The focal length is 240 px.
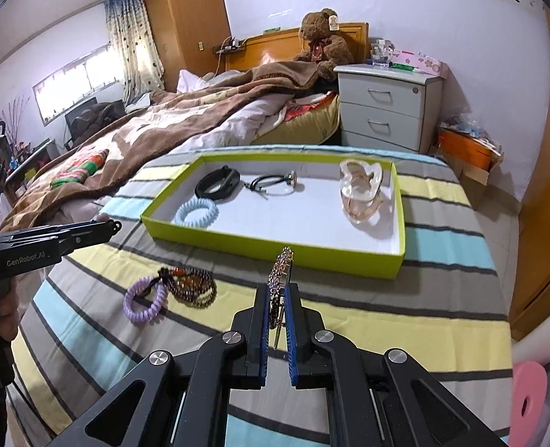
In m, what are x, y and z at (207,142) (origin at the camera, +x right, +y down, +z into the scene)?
(-0.197, -0.239, 0.645)

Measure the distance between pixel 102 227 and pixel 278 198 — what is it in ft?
0.641

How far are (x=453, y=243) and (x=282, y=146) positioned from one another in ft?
0.995

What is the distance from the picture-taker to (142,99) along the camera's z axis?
1999 mm

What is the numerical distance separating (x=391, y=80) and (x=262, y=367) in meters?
0.962

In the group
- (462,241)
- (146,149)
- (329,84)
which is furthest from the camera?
(329,84)

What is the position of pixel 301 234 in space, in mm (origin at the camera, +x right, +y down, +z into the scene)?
(26, 11, 231)

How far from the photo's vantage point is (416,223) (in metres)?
0.219

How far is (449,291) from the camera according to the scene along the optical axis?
0.155 meters

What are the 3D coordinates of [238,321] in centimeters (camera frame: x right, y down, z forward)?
(-1.4, 3.8, 8.5)

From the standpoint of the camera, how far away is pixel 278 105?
2.860ft

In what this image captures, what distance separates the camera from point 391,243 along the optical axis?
20.4 centimetres

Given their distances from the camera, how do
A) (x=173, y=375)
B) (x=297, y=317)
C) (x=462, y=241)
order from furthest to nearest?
(x=462, y=241), (x=297, y=317), (x=173, y=375)

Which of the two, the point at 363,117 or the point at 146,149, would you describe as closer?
the point at 146,149

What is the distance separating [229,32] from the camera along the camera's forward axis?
1.697m

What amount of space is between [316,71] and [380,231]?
106.2 cm

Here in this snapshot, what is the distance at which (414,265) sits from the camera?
183mm

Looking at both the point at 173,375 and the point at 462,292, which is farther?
the point at 462,292

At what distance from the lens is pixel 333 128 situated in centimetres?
98.7

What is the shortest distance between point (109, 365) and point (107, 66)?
2.971 meters

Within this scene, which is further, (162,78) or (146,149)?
(162,78)

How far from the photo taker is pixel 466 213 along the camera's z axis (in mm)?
215

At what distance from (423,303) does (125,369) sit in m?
0.255
